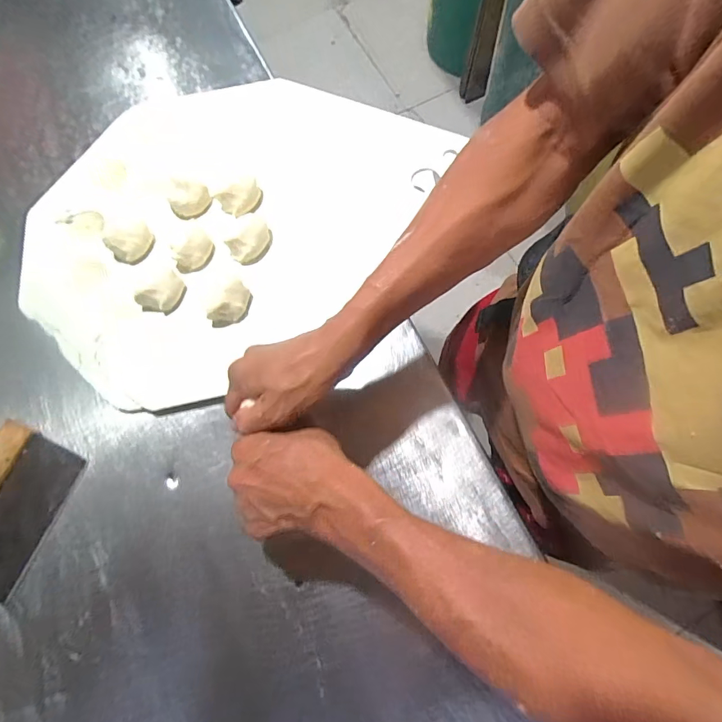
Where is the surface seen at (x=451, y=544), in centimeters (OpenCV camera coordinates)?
(5.6, 11.4, 26.1)

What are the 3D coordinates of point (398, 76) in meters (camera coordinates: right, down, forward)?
(0.135, -1.023, 1.533)

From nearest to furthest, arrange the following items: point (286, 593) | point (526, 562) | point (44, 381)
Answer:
point (526, 562), point (286, 593), point (44, 381)

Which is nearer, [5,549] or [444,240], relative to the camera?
[444,240]

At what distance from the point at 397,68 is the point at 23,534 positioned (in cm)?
173.2

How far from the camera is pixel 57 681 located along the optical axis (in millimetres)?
381

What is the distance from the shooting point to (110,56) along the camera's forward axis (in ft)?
1.885

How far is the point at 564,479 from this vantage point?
31.5 cm

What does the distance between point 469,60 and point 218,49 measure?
1.072 metres

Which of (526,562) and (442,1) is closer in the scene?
(526,562)

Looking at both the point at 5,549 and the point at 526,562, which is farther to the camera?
the point at 5,549

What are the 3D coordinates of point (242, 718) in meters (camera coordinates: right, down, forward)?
(-0.103, 0.312, 0.369)

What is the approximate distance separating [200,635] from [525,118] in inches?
19.37

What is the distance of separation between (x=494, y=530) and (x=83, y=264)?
510 mm

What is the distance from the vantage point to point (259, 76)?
22.43 inches

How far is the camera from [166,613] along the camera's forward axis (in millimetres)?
393

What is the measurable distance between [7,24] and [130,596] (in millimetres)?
752

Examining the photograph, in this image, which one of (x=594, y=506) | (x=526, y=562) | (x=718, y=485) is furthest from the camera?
(x=594, y=506)

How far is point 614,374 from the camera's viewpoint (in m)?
0.250

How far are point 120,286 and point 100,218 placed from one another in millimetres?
100

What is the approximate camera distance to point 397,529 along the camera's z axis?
27.2 centimetres

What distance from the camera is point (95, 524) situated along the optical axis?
415 millimetres

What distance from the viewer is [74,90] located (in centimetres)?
56.3
